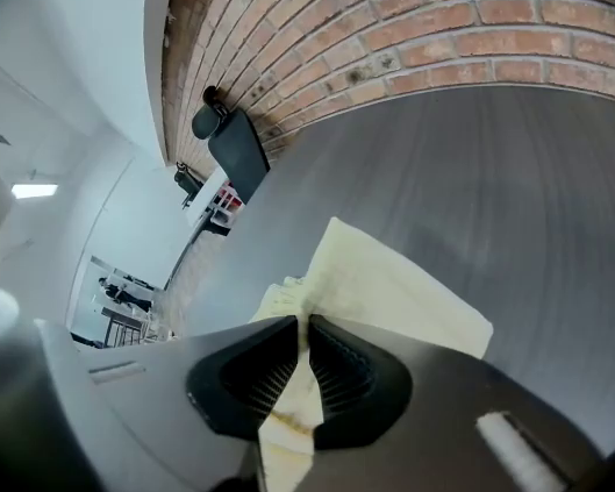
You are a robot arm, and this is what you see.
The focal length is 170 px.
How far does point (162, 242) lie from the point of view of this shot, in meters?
3.189 meters

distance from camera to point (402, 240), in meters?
0.199 meters

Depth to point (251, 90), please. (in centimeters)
50.5 centimeters

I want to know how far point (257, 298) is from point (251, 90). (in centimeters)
72.3 centimeters

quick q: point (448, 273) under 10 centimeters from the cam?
no

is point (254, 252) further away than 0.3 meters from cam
yes

